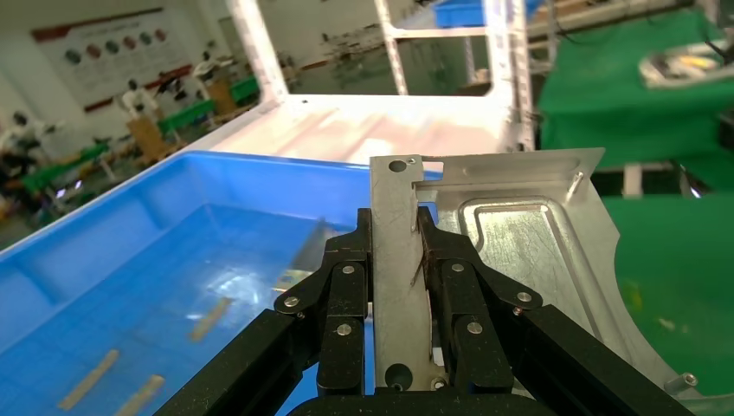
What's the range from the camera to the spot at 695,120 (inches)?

53.8

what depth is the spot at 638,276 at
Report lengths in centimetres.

65.5

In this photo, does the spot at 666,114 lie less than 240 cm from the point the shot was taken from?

yes

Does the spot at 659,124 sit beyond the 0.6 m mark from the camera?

yes

